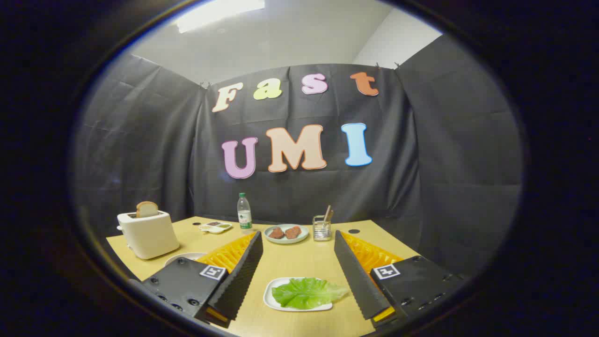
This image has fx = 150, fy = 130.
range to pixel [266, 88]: 1067 millimeters
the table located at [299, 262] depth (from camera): 421 millimeters
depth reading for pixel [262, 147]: 1028 millimeters
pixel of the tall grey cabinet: can't see any tall grey cabinet
